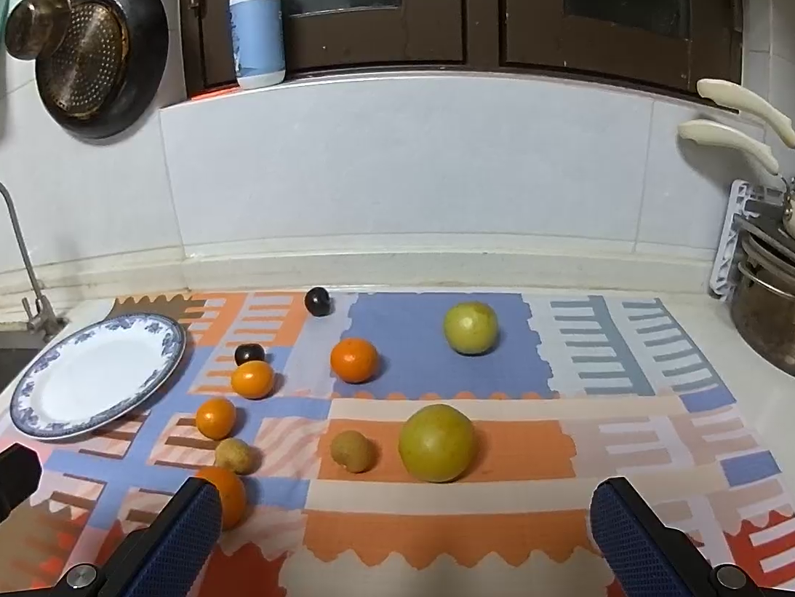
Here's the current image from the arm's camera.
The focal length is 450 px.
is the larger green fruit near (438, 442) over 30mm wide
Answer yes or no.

Yes

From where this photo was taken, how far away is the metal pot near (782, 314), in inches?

13.7in

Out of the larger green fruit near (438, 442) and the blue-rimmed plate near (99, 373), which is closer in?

The larger green fruit

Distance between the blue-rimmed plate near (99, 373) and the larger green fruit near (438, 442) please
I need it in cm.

36.6cm

